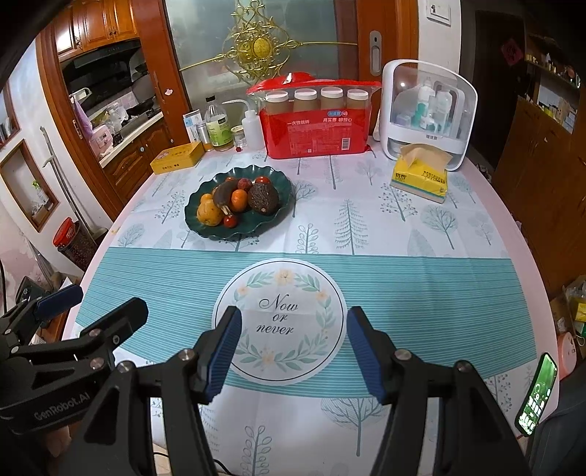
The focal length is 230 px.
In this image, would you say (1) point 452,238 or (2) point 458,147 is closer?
(1) point 452,238

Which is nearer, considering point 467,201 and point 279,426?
point 279,426

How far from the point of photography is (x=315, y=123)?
1.587 ft

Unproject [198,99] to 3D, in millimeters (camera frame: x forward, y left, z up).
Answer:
(607, 339, 543)

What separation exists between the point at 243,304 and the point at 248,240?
13.0 centimetres

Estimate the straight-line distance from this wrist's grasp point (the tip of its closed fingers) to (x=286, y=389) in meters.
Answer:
0.19

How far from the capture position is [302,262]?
36.9cm

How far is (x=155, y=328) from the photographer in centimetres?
31.2

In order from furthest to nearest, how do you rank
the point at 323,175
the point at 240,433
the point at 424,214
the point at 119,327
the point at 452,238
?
1. the point at 323,175
2. the point at 424,214
3. the point at 452,238
4. the point at 240,433
5. the point at 119,327

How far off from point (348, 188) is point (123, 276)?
0.54 metres

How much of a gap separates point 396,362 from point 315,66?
0.77m

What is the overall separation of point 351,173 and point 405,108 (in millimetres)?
251

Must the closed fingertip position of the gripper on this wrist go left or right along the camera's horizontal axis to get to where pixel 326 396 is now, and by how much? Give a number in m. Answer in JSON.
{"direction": "right", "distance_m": 0.040}

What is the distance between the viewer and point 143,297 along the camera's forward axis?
352 mm

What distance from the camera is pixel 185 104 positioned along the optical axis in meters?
0.60

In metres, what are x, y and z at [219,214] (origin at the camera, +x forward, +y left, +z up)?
(0.416, 0.144, 0.074)

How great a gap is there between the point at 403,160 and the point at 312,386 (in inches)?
19.08

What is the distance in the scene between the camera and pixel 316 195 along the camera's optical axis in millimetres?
469

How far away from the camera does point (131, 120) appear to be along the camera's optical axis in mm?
1155

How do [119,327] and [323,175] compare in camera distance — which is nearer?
[119,327]

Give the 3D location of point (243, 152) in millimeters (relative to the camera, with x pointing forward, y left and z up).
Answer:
(635, 156, 308)

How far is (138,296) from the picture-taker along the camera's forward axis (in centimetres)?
35.3

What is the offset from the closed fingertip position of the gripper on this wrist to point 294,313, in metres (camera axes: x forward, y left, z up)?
(0.187, 0.000, -0.052)

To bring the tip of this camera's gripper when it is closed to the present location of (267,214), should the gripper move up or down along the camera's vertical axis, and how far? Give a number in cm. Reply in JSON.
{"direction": "up", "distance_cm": 10.7}

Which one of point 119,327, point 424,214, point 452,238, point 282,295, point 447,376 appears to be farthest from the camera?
point 424,214

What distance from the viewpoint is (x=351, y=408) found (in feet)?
0.74

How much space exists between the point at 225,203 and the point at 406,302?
353 millimetres
